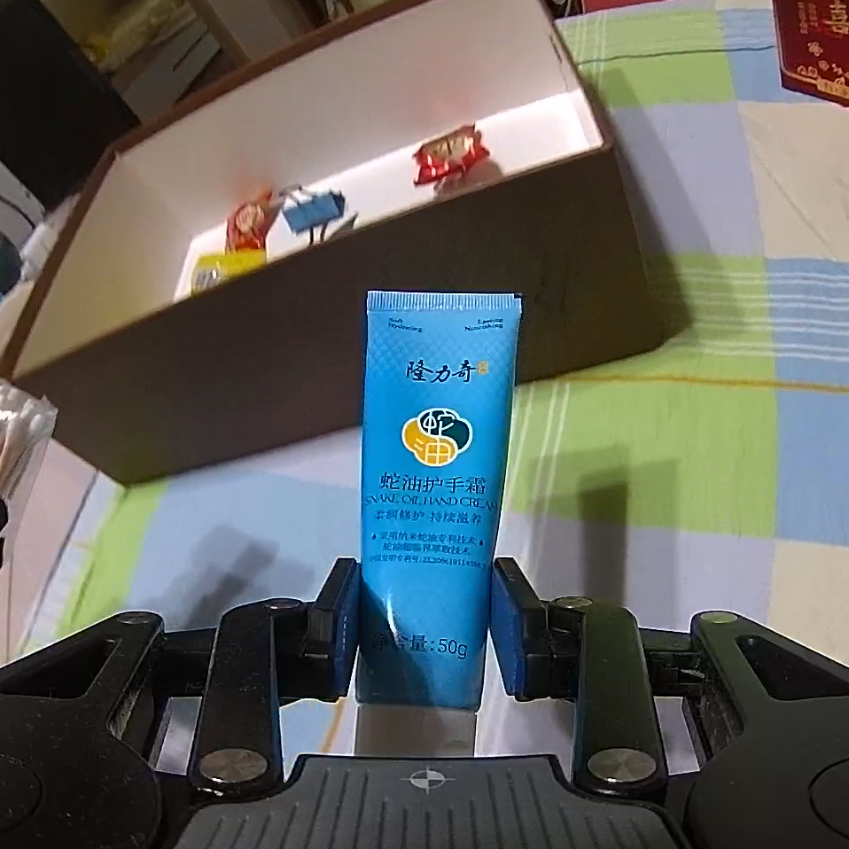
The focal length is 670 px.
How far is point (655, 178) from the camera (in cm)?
35.5
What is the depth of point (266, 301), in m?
0.266
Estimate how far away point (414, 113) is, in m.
0.444
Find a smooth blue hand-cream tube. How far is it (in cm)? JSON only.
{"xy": [433, 459], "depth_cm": 13.6}
